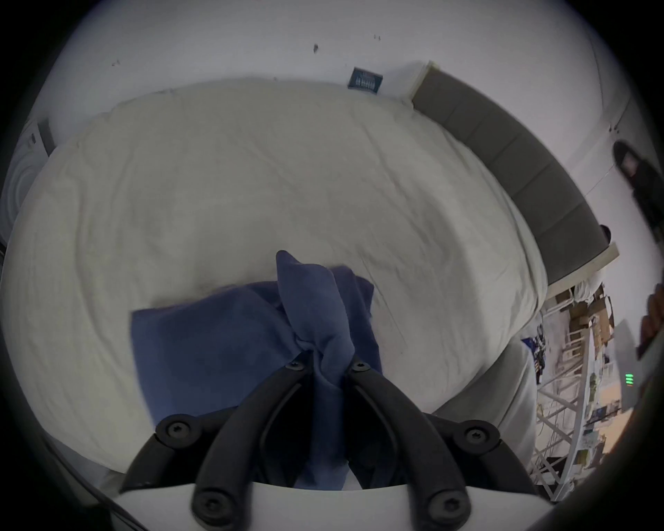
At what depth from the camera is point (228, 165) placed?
10.02 inches

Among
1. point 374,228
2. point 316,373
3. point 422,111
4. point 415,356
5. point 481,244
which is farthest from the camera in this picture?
point 422,111

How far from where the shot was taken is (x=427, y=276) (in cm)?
27.4

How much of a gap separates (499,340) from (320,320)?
0.384 meters

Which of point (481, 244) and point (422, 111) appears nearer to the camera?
point (481, 244)

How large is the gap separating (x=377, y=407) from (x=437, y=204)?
0.407 meters

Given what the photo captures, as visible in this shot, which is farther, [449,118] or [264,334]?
[449,118]

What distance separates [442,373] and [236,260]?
299mm

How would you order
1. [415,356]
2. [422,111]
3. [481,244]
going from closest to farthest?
[415,356]
[481,244]
[422,111]

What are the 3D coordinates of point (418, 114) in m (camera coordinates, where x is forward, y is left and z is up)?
(0.704, -0.417, 0.734)

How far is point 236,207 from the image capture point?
228 mm

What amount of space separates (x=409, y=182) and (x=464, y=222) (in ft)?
0.511

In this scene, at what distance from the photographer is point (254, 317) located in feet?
0.545

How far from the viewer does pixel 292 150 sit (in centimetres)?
30.8

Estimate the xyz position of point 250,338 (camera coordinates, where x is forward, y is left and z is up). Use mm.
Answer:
(158, 72, -64)

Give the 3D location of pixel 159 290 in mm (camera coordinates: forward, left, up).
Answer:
(157, 185, -26)

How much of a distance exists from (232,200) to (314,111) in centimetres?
38.2

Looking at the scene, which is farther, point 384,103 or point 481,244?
point 384,103

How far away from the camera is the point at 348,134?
388 mm

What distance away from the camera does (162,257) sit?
6.75 inches

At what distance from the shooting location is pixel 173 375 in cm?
11.9

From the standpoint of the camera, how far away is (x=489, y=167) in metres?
0.523

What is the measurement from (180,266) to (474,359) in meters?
0.430
